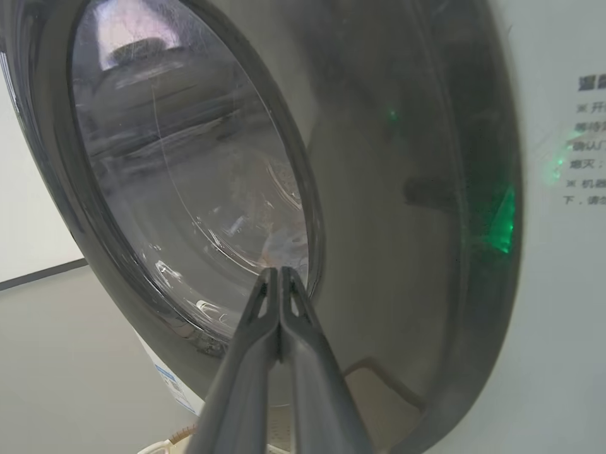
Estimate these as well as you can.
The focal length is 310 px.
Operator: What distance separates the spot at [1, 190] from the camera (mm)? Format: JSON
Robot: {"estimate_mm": 1197}
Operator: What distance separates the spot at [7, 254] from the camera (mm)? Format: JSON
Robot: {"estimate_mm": 1269}
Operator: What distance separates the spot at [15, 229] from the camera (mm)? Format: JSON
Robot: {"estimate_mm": 1261}
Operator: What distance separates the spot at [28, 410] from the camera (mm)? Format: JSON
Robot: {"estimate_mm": 633}
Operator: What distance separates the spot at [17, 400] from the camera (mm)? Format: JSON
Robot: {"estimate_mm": 661}
